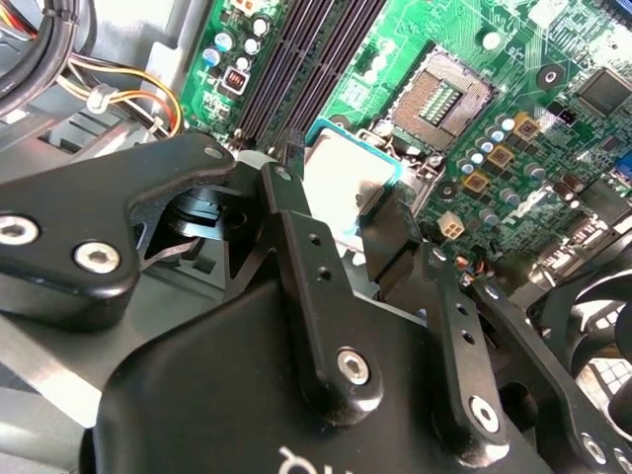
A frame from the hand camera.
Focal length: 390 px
3D distance between the surface at (509, 55) and the surface at (361, 176) (cm) = 10.5
point-to-point distance the surface at (558, 377)–the surface at (338, 444) (cm) = 7.5
real distance the surface at (205, 93) to the surface at (334, 142) (cm) = 9.9
the surface at (558, 377) distance from viewpoint (cm) = 10.4
depth order the surface at (361, 176) vs the surface at (205, 93) - farther = surface at (205, 93)
distance from camera to the surface at (411, 175) (cm) = 22.1
